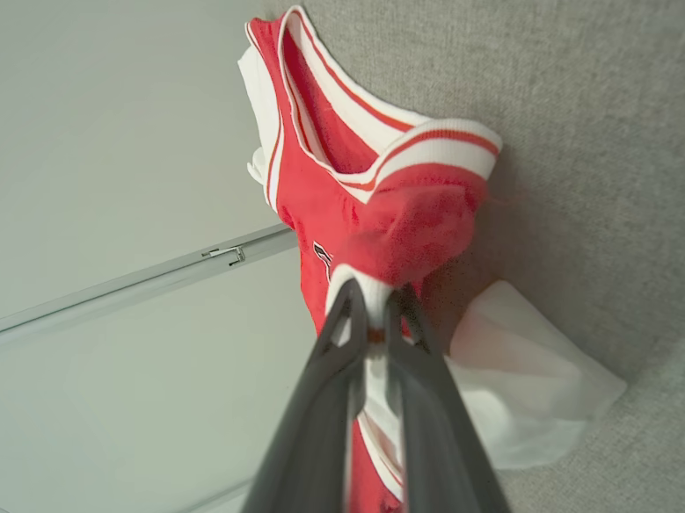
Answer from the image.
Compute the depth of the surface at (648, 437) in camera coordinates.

around 134 mm

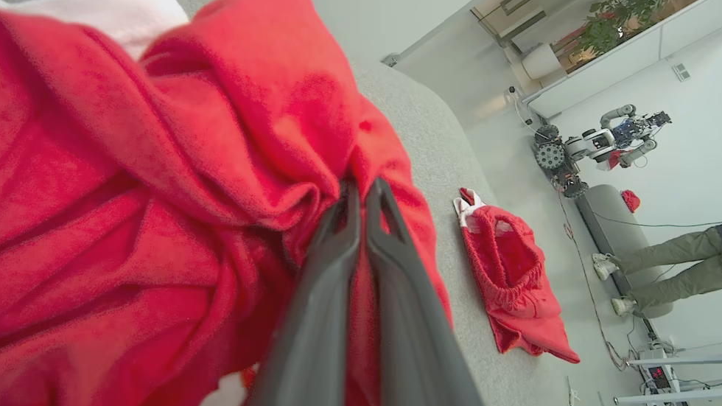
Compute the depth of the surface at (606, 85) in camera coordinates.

around 3416 mm

